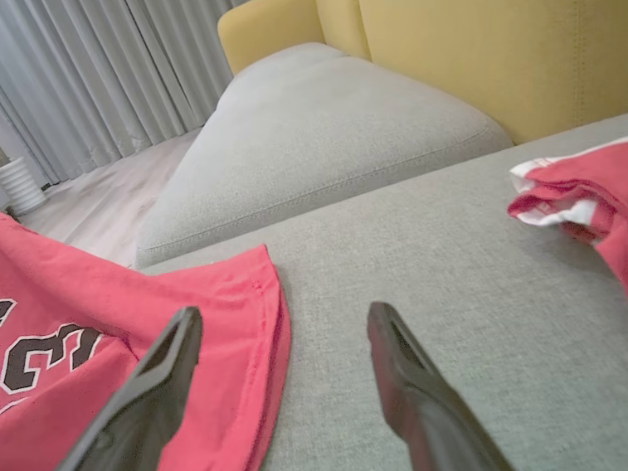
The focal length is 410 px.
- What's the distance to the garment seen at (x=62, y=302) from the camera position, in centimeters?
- 27.3 centimetres
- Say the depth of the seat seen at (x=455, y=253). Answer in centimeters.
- 25.2 centimetres
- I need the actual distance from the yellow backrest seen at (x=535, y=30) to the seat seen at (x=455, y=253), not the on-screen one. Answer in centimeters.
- 38.7 centimetres
